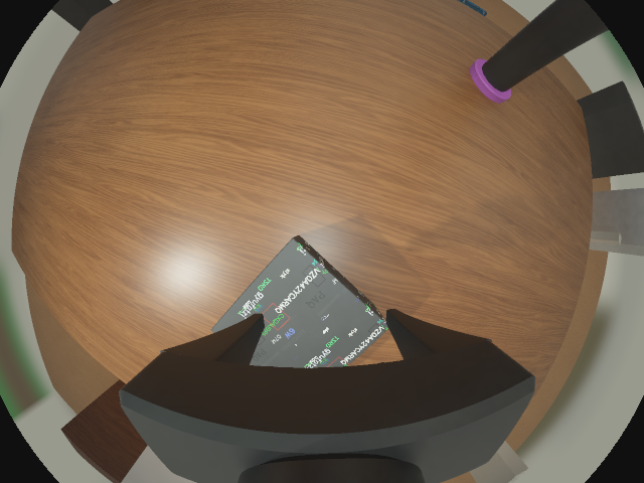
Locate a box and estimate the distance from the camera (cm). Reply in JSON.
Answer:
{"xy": [306, 312], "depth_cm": 19.4}

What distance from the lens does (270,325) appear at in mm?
194

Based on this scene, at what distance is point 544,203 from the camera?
266 mm

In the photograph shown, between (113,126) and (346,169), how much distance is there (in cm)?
43.3

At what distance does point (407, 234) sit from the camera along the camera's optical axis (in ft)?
0.860

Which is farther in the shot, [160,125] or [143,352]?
[143,352]

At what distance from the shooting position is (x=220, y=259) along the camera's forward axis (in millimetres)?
258

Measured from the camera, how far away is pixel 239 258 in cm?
25.9

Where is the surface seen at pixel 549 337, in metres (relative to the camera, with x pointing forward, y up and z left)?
(0.287, -0.227, -0.537)

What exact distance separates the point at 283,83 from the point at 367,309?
298 mm

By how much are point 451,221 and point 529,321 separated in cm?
29.9

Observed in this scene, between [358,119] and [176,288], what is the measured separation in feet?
1.095

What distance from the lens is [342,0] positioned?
233 mm

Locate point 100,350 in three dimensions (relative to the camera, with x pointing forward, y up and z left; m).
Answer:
(0.263, -0.236, 0.480)

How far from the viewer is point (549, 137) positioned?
258 mm

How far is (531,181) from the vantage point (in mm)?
262
